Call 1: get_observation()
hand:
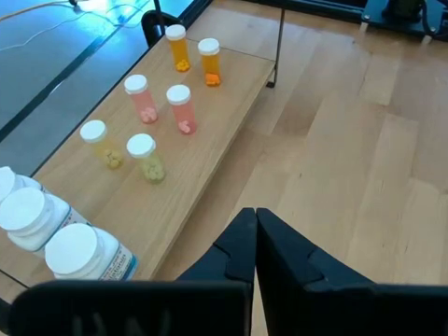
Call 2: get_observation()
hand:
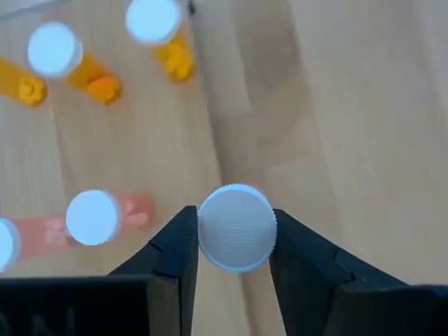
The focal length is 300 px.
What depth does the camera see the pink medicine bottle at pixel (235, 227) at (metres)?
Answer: roughly 0.101 metres
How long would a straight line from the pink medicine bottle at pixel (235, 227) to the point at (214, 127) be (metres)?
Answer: roughly 0.168 metres
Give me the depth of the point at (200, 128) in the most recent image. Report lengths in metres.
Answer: roughly 0.206 metres
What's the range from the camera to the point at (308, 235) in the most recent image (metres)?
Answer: roughly 0.081 metres
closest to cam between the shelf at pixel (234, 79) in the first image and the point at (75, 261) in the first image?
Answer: the point at (75, 261) in the first image
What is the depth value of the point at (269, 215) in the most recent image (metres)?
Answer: roughly 0.100 metres
